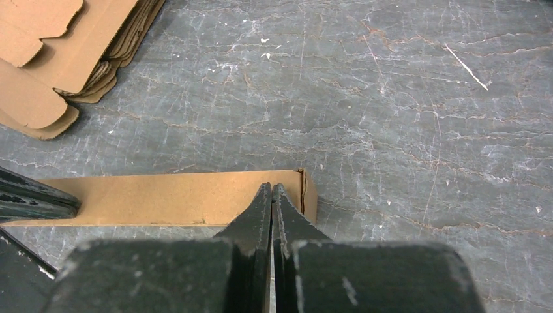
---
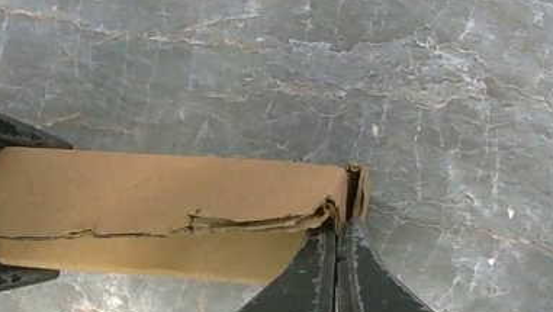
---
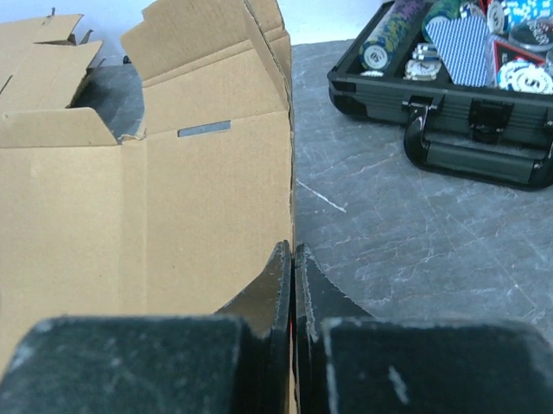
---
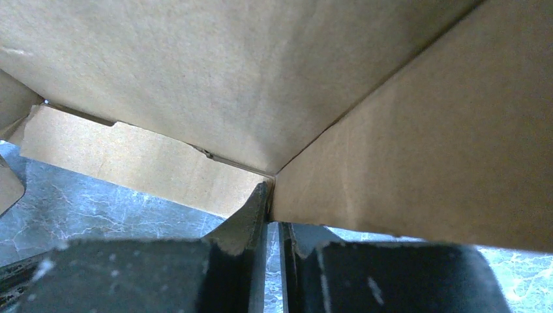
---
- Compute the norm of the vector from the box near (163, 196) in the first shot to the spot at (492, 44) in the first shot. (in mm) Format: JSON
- {"result_mm": 358}
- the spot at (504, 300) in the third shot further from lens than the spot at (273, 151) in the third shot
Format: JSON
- {"result": true}
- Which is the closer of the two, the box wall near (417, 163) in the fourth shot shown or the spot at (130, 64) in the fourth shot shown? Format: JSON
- {"result": "box wall near (417, 163) in the fourth shot shown"}
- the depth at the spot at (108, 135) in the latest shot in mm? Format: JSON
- {"result_mm": 151}
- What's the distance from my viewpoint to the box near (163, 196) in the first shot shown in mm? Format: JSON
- {"result_mm": 164}
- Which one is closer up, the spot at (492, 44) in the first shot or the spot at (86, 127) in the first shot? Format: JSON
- {"result": "spot at (492, 44) in the first shot"}
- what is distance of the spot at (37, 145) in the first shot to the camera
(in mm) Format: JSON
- {"result_mm": 371}
